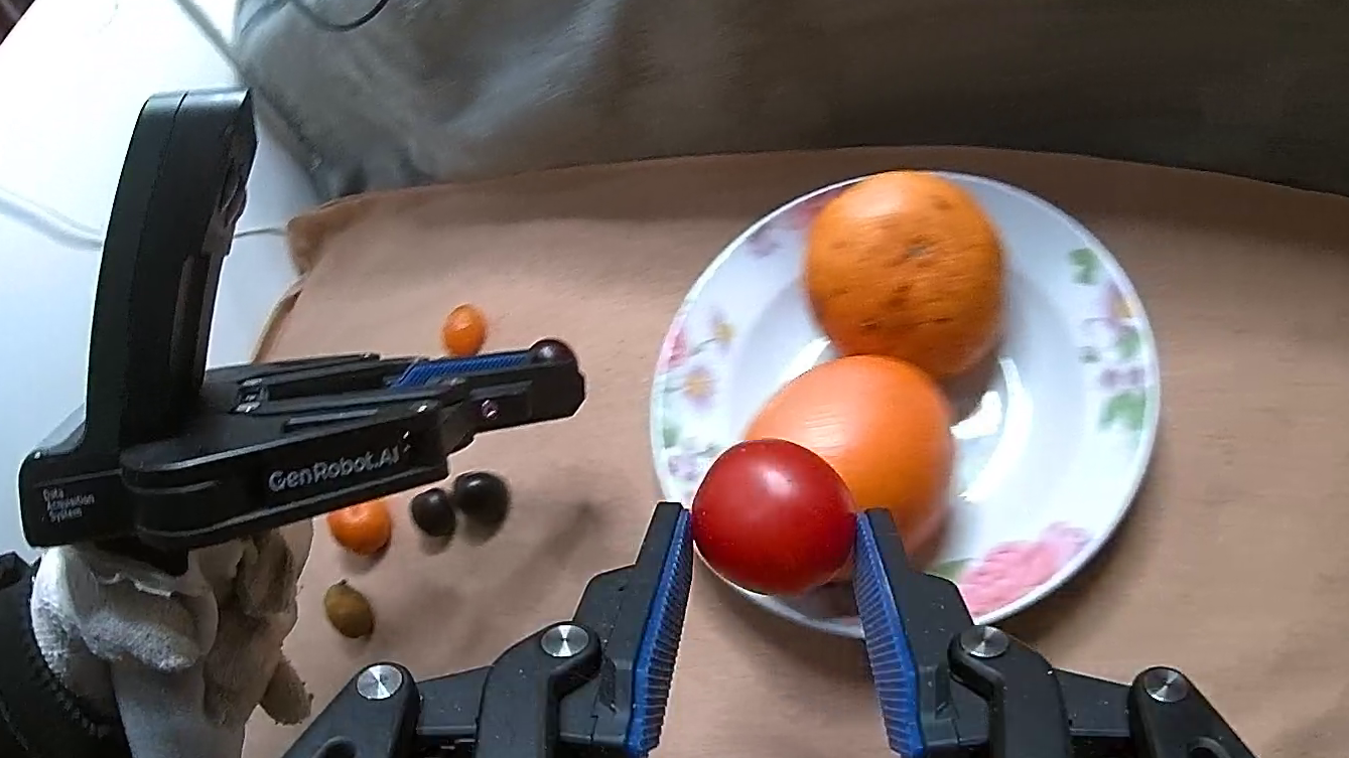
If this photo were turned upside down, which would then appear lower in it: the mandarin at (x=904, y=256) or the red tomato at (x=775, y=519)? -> The mandarin
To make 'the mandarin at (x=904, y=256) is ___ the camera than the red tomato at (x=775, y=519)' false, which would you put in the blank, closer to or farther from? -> Closer to
